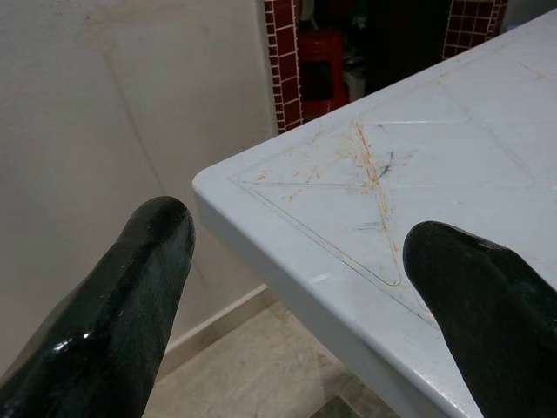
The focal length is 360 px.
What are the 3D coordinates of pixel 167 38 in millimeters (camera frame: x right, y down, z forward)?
(-197, -293, 618)

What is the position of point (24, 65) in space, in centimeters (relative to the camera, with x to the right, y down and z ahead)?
(-37.3, -20.7, 52.0)

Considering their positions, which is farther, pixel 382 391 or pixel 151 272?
pixel 382 391

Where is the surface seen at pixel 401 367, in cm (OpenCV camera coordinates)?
(5.4, 7.1, 15.7)

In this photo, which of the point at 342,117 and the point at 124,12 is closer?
the point at 342,117

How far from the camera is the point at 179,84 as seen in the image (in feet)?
2.174

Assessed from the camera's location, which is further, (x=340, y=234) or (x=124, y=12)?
(x=124, y=12)

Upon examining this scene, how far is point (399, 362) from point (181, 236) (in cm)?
12.0

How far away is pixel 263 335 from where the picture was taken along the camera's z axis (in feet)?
3.275

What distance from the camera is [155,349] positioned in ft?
0.250

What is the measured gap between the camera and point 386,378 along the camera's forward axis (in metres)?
0.169

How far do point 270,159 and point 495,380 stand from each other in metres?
0.267

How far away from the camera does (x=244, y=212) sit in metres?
0.261

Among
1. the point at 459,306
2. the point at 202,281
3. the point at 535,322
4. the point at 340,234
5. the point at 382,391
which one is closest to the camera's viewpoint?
the point at 535,322

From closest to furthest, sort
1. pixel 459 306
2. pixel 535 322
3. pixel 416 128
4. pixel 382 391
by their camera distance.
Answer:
1. pixel 535 322
2. pixel 459 306
3. pixel 382 391
4. pixel 416 128

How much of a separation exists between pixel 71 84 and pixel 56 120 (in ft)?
0.206

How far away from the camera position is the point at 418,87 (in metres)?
0.414

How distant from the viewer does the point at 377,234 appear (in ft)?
0.735

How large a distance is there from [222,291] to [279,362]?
24.0 centimetres

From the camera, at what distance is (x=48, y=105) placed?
0.556m

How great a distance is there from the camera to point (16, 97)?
52.9 centimetres

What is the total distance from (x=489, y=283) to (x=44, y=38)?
64.8cm

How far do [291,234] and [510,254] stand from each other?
165mm
